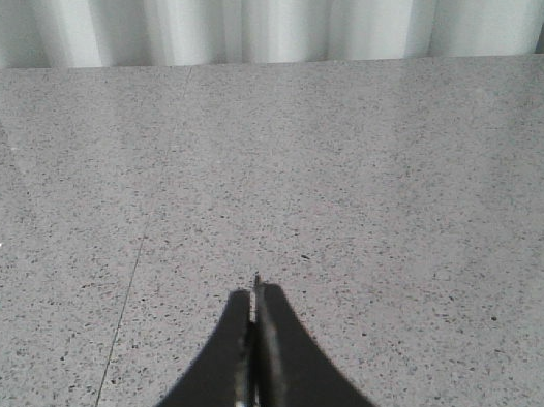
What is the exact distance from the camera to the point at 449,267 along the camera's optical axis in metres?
0.367

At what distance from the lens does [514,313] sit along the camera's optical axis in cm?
33.5

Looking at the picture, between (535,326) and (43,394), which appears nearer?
(43,394)

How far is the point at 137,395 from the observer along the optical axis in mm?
288

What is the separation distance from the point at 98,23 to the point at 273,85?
229mm

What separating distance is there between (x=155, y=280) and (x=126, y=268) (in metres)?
0.026

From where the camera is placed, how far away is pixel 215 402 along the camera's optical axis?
72 mm

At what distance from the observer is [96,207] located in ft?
1.374

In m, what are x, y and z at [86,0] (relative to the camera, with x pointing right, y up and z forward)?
(-0.220, 0.241, 0.590)

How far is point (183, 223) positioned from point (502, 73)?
435mm

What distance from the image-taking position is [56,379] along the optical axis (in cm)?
29.5

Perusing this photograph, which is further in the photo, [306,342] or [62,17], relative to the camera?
[62,17]

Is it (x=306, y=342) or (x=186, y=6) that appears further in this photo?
(x=186, y=6)

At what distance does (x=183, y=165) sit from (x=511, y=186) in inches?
11.16

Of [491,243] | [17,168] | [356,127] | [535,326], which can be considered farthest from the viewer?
[356,127]

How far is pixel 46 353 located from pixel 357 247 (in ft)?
0.725

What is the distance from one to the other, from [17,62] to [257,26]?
1.055 ft

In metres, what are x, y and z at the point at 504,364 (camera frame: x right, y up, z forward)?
(0.133, -0.092, 0.306)

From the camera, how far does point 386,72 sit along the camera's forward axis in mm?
620

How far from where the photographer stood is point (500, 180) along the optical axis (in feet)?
1.467

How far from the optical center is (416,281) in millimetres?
355

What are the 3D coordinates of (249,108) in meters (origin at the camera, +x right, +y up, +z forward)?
(-0.024, 0.103, 0.552)

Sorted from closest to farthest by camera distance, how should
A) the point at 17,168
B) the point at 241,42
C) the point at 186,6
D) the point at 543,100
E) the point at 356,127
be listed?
1. the point at 17,168
2. the point at 356,127
3. the point at 543,100
4. the point at 186,6
5. the point at 241,42
